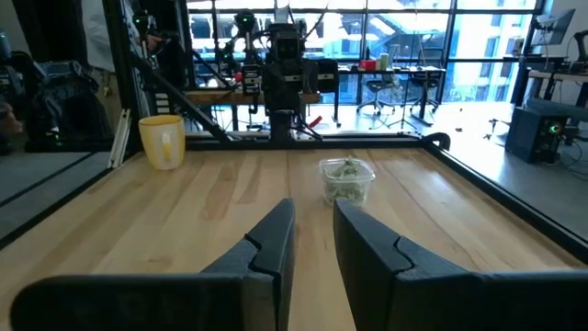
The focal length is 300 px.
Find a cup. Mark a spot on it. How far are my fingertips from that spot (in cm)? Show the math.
Where the fingertips would meet: pixel (321, 214), depth: about 10.9 cm
Cup: pixel (160, 128), depth: about 58.3 cm
Forward = object depth - fingertip depth = 58.3 - 10.9 = 47.4 cm
Right of the fingertips: about -26.8 cm
Down from the fingertips: about -8.7 cm
Distance = sqrt(forward^2 + right^2 + down^2) = sqrt(47.4^2 + (-26.8)^2 + (-8.7)^2) = 55.1 cm
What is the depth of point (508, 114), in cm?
388.7
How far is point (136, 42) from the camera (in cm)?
69.2
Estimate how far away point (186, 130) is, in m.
0.85
